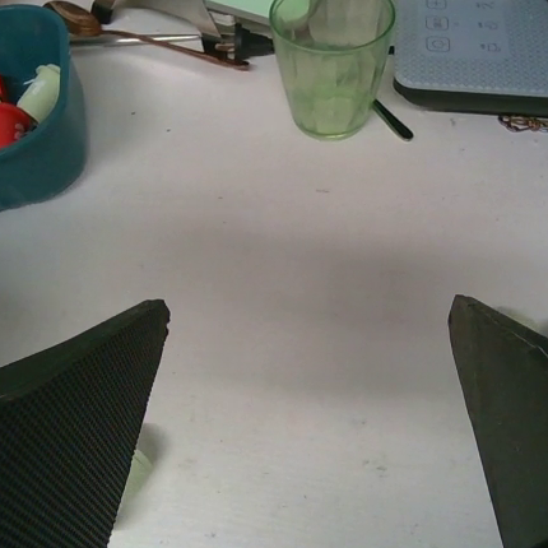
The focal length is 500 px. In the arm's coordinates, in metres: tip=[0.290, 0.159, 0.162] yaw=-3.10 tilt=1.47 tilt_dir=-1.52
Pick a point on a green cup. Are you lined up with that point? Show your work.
Green cup: at (331, 23)
Spot straight below the gripper: (314, 437)
Error right in the picture ≈ 0.018 m
Error up in the picture ≈ 0.283 m
Picture right, in the arm's axes = (cos(yaw), sin(yaw)) = (cos(-3.10), sin(-3.10)) = (-0.999, -0.042)
Picture up, in the arm's axes = (-sin(yaw), cos(yaw)) = (0.042, -0.999)
Move = error right · picture right + error up · picture up = 0.018 · (-0.999, -0.042) + 0.283 · (0.042, -0.999) = (-0.006, -0.283) m
Target = tip + move = (0.290, 0.159) + (-0.006, -0.283) = (0.284, -0.124) m
Distance to move = √((-0.006)² + (-0.283)²) = 0.283 m
Lined up (within 0.02 m)? 0.283 ≥ 0.02, so no
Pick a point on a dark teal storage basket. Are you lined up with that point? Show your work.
Dark teal storage basket: at (8, 40)
Spot straight below the gripper: (314, 437)
Error right in the picture ≈ -0.242 m
Error up in the picture ≈ 0.295 m
Picture right, in the arm's axes = (cos(yaw), sin(yaw)) = (cos(-3.10), sin(-3.10)) = (-0.999, -0.042)
Picture up, in the arm's axes = (-sin(yaw), cos(yaw)) = (0.042, -0.999)
Move = error right · picture right + error up · picture up = -0.242 · (-0.999, -0.042) + 0.295 · (0.042, -0.999) = (0.254, -0.285) m
Target = tip + move = (0.290, 0.159) + (0.254, -0.285) = (0.544, -0.126) m
Distance to move = √(0.254² + (-0.285)²) = 0.382 m
Lined up (within 0.02 m)? 0.382 ≥ 0.02, so no
